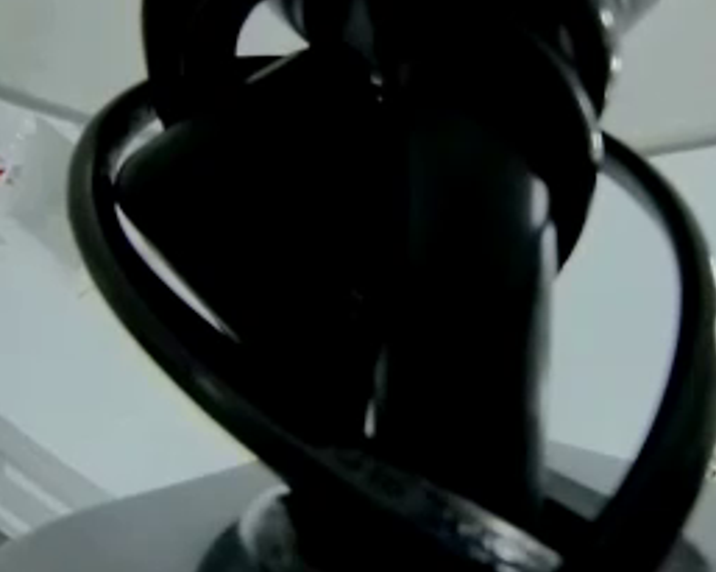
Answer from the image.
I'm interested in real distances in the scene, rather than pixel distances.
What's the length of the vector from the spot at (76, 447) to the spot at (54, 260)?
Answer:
52 cm
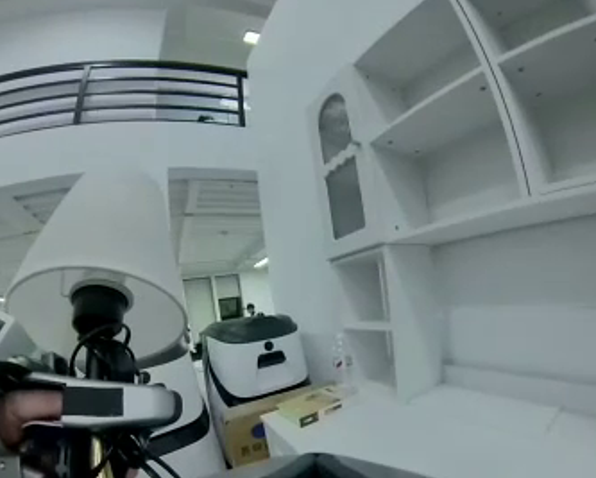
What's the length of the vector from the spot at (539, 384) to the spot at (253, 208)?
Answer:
369 cm
